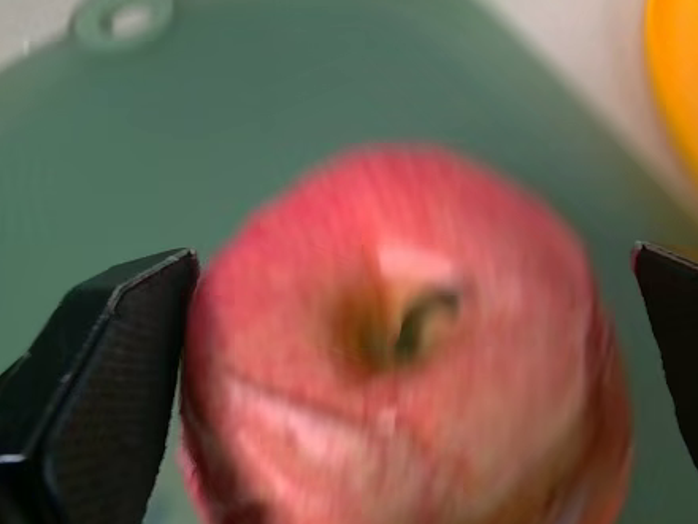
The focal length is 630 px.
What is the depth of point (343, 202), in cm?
9.7
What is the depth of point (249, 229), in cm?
9.8
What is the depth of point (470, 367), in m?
0.079
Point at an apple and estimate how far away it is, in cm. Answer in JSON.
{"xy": [405, 408], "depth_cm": 7.6}
